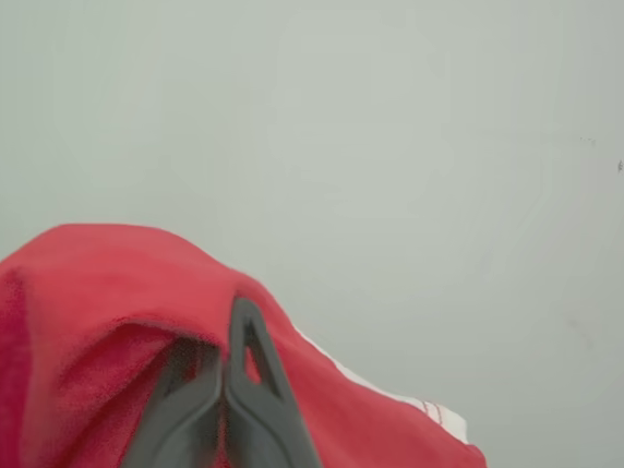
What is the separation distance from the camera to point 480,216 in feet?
1.37

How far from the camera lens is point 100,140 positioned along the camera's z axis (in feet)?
1.58

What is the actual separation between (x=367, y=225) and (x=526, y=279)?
12.5cm

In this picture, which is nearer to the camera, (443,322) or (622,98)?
(622,98)

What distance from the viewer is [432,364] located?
18.21 inches

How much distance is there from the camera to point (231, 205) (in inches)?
18.50

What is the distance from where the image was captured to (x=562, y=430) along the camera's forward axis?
45.0 centimetres

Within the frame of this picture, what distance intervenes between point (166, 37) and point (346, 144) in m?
0.17

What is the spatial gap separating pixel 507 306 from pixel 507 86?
6.37 inches

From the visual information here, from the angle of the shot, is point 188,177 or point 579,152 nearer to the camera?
point 579,152

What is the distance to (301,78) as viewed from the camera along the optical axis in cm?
42.4

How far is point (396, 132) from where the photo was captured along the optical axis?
41.8 cm

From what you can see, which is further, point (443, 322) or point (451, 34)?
point (443, 322)

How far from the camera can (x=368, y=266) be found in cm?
45.4

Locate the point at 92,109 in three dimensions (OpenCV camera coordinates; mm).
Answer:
(-202, -116, 477)

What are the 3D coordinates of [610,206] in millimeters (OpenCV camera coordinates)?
(201, -18, 393)

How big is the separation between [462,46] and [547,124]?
0.08 meters
